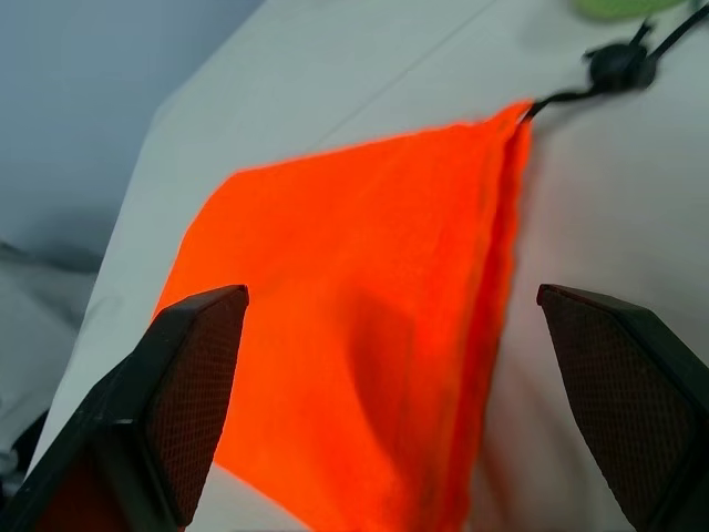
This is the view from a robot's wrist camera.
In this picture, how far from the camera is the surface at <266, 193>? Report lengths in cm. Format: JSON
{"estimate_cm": 26.4}
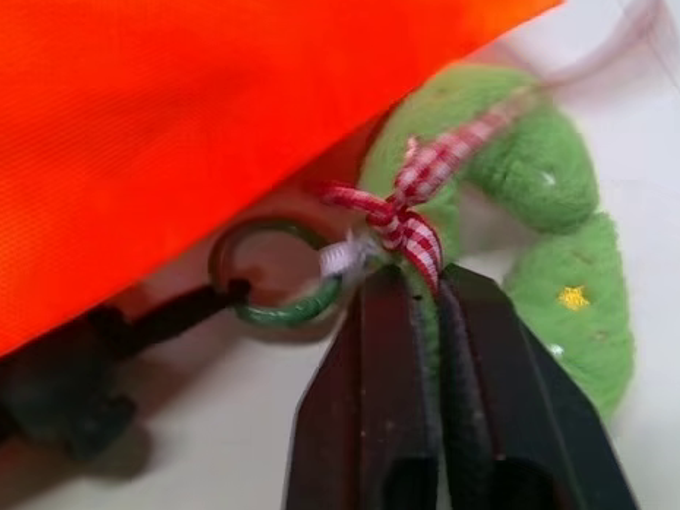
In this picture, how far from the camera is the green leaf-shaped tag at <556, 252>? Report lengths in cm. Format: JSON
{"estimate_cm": 10.5}
